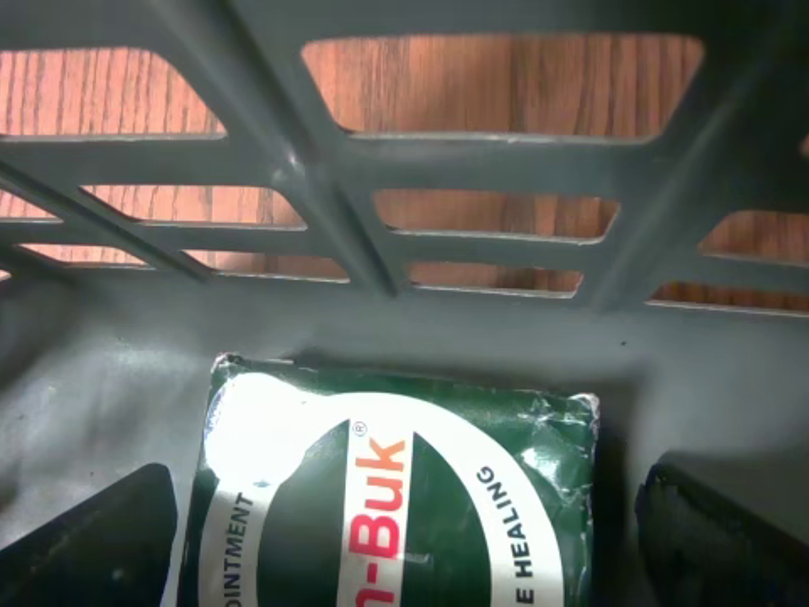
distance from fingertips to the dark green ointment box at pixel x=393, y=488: 15 mm
